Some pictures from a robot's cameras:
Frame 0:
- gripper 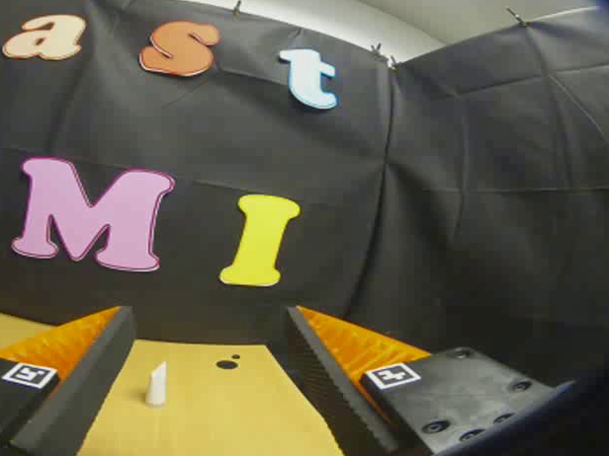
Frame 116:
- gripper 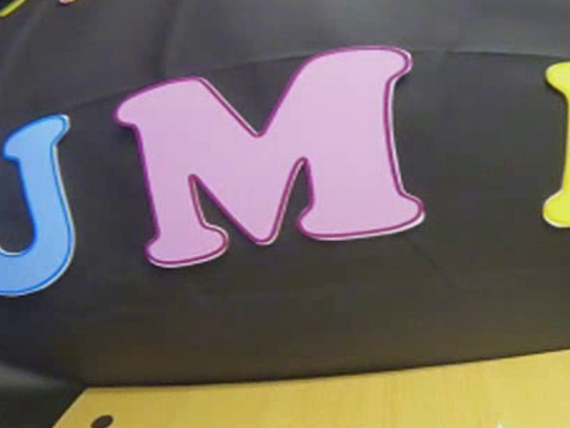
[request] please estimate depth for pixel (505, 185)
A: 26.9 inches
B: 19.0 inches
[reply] B: 19.0 inches
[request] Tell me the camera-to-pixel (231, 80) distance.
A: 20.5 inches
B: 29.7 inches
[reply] A: 20.5 inches
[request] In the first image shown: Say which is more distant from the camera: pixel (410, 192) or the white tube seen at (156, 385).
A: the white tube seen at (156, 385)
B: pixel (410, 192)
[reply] B: pixel (410, 192)
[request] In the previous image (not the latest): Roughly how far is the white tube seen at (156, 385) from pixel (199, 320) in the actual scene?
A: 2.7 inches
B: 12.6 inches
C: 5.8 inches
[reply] B: 12.6 inches
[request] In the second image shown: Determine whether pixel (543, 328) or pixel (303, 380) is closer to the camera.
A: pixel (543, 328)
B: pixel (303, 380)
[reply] A: pixel (543, 328)
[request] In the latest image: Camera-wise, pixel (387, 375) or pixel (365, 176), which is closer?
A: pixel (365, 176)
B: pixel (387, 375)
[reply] A: pixel (365, 176)
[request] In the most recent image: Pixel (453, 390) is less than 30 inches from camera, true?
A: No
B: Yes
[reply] B: Yes
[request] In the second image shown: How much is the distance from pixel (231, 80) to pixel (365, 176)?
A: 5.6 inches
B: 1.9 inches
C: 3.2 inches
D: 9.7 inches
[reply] D: 9.7 inches
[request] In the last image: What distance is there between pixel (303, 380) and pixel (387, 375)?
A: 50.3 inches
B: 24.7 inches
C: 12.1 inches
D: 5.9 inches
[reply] D: 5.9 inches
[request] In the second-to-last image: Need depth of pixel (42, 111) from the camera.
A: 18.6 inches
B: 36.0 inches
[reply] A: 18.6 inches
